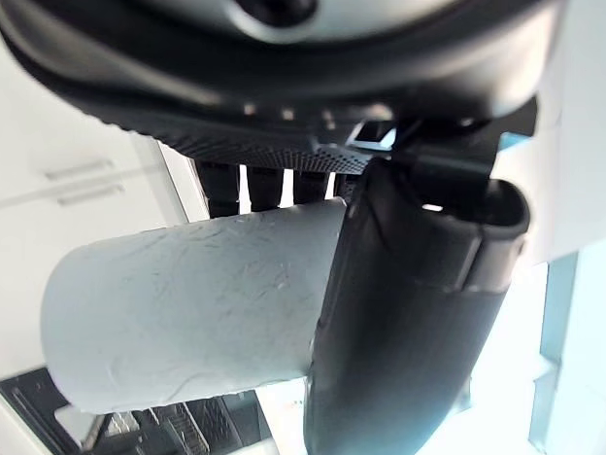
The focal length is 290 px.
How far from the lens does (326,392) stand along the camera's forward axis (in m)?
0.068

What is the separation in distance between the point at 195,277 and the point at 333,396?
5.3 cm

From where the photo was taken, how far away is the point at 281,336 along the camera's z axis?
0.276 feet

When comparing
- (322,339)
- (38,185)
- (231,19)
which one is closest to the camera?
(231,19)

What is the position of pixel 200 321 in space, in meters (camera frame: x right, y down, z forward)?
(-0.030, 0.027, 0.087)

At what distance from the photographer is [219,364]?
0.086 metres

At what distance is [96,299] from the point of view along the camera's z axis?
9.3 centimetres

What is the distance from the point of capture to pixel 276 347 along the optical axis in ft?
0.277

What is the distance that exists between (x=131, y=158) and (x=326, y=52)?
82.5cm

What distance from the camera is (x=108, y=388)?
0.088 meters

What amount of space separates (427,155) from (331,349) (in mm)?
44

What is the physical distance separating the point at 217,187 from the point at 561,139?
124.6 centimetres

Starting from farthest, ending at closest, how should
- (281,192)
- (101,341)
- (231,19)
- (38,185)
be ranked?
(38,185) > (281,192) > (101,341) > (231,19)

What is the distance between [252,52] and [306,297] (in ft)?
0.205

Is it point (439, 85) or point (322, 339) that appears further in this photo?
point (322, 339)

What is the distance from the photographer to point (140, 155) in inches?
28.26

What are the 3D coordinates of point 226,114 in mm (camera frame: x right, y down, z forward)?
(-13, -19, 51)

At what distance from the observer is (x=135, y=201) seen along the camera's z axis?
769 mm

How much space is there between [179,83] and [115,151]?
820 mm

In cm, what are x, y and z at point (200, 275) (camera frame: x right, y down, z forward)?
(-3.2, 1.5, 9.2)

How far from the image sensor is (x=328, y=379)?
66 mm

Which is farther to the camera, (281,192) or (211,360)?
(281,192)

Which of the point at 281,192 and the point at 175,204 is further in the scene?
the point at 175,204
